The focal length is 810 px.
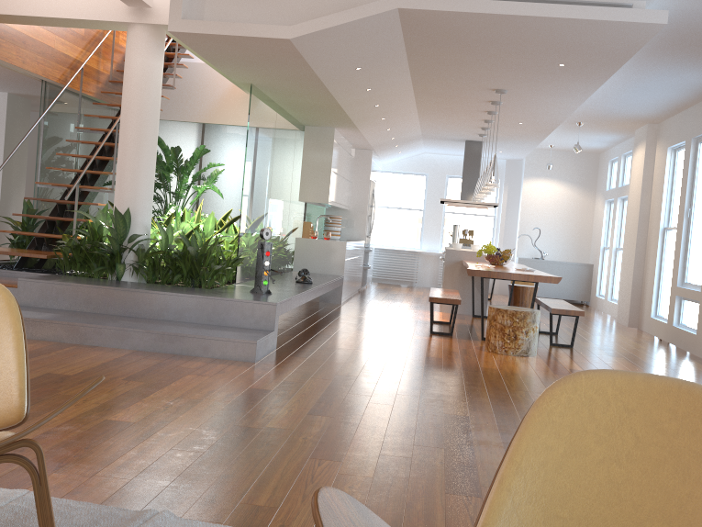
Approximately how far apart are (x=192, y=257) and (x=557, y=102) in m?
4.33

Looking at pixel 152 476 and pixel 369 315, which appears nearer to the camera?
pixel 152 476

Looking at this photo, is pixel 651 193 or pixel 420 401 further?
pixel 651 193

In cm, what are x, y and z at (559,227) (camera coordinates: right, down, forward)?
(377, -66, 1468)

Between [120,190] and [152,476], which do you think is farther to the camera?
[120,190]

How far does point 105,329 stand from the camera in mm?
5789

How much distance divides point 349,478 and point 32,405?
1712 mm

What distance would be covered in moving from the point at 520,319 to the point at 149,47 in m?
3.98

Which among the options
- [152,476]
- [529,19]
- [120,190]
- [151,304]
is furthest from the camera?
[120,190]

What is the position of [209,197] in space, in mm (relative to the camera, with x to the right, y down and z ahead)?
(-1976, -918, 11395)

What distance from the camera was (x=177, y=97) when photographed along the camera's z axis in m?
11.3

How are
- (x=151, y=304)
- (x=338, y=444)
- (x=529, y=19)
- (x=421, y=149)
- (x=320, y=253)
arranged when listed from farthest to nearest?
(x=421, y=149) → (x=320, y=253) → (x=151, y=304) → (x=529, y=19) → (x=338, y=444)

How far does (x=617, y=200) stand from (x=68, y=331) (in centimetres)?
943

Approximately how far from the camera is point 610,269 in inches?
504

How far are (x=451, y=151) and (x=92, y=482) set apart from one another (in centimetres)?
1239

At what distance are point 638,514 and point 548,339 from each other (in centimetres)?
723

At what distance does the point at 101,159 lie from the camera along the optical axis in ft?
28.2

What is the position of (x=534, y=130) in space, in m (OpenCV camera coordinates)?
(2.49, -1.80, 11.02)

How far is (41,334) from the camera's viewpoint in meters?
5.84

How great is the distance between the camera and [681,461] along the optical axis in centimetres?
159

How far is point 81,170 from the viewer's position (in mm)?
8414

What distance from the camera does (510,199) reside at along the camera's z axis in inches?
599

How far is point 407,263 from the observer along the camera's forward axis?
15.4 meters
